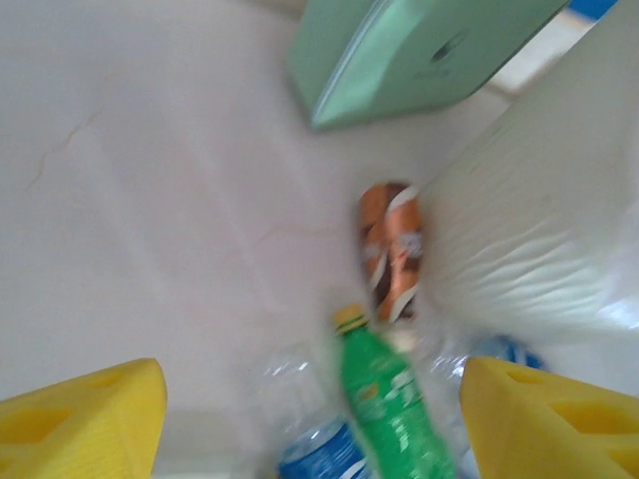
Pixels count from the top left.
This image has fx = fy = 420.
| jaw tip to the green bottle at <384, 395> distance | 10.5 inches. |
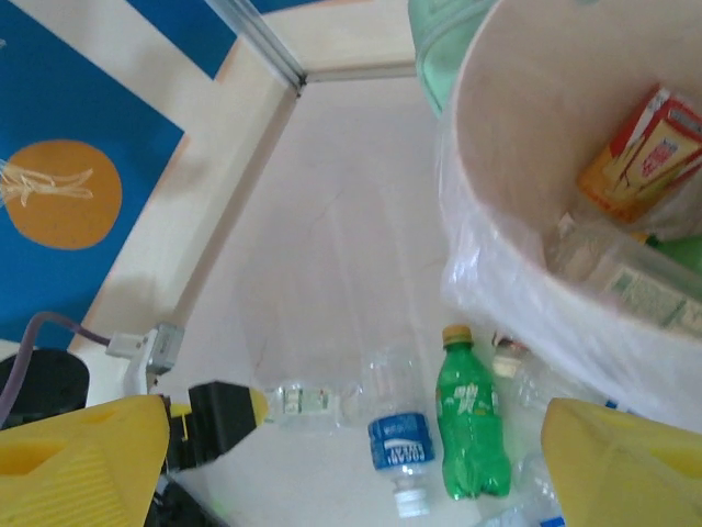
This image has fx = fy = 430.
| jaw tip to the orange-labelled bottle at <642, 154> distance | 12.7 inches. |
